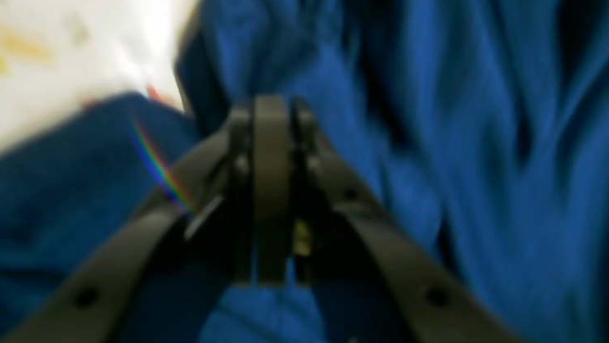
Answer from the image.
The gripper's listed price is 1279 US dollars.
<question>How far does point (375, 323) lie from the point of view of this shot?</question>
<answer>about 7.2 cm</answer>
<question>Does point (167, 16) sit beyond the 6.5 cm mark from the camera? Answer yes or no.</question>
<answer>yes</answer>
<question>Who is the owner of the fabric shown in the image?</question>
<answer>The owner of the fabric cannot be determined from the photo.</answer>
<question>Give the depth of the point seen at (512, 99) relative to the camera.</question>
<answer>about 23.4 cm</answer>
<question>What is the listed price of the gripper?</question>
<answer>The listed price of the gripper is 1279 US dollars.</answer>
<question>What's the distance to point (174, 215) from the camera position?</question>
<answer>about 8.0 cm</answer>
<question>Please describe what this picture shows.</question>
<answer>The picture shows a blurry close view of a dark gripper in front of crumpled blue fabric, with a pale surface visible at the upper left.</answer>
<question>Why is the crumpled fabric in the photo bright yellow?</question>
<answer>The crumpled fabric is blue, not bright yellow.</answer>
